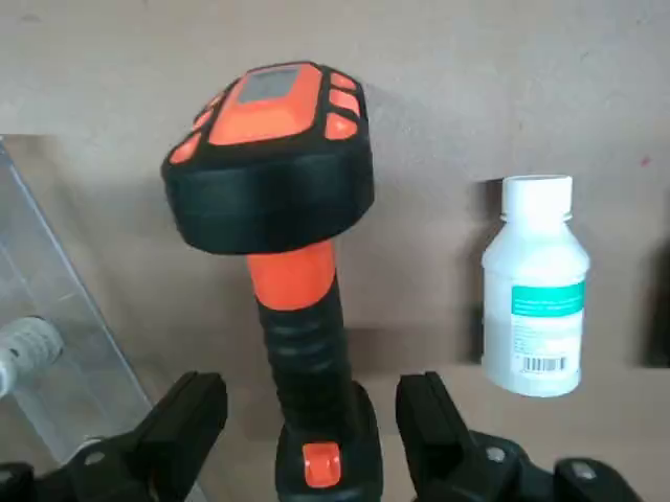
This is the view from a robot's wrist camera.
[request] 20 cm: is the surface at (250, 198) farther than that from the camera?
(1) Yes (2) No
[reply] 2
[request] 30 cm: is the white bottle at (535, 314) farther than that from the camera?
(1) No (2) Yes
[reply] 1
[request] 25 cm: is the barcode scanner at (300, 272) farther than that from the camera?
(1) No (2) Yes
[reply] 1
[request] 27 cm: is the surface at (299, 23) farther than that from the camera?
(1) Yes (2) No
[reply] 2
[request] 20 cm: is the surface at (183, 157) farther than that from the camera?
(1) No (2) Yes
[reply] 1
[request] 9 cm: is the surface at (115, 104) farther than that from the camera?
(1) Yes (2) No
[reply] 1
